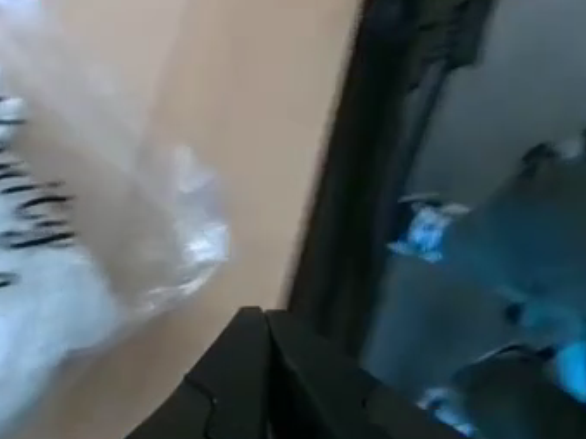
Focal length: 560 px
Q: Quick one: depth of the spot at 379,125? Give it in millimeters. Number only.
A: 180
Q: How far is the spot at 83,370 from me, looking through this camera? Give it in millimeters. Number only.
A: 144
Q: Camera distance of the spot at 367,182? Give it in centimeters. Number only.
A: 17.7
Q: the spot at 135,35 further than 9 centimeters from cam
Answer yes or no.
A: Yes.
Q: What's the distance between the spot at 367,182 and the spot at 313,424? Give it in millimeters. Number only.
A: 117
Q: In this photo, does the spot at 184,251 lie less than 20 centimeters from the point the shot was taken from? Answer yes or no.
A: Yes.
